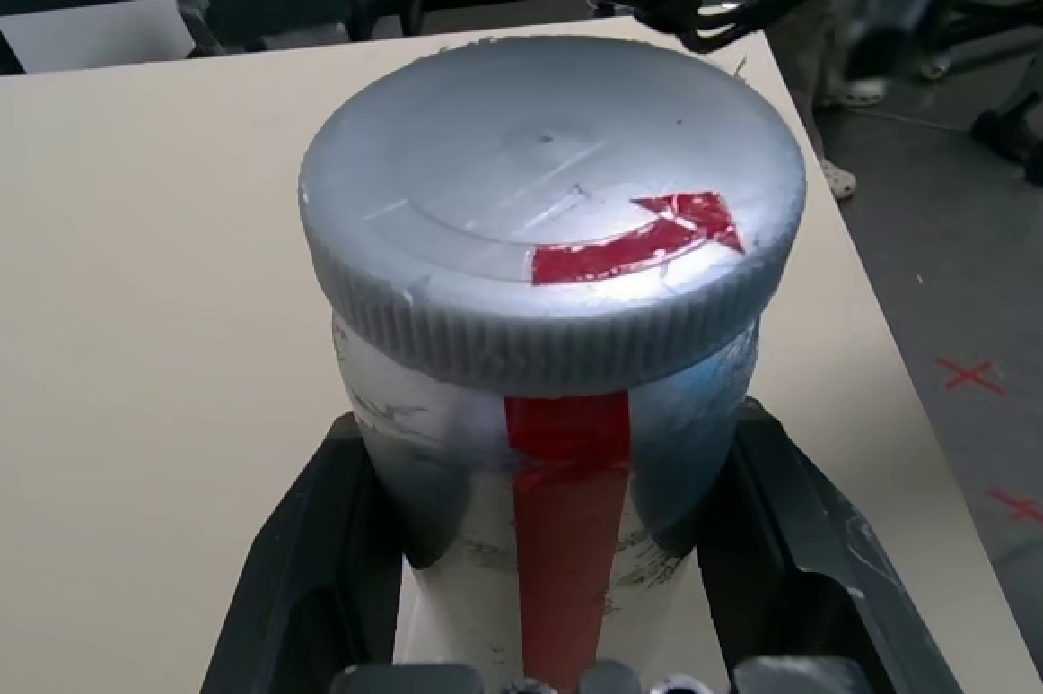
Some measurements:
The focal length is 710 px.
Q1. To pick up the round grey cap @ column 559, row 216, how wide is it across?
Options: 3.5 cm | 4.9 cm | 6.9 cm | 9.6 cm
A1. 4.9 cm

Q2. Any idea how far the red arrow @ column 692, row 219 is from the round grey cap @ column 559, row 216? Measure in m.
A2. 0.013 m

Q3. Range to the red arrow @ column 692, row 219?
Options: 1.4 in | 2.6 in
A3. 2.6 in

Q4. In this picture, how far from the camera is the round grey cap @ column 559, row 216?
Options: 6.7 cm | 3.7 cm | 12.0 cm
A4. 6.7 cm

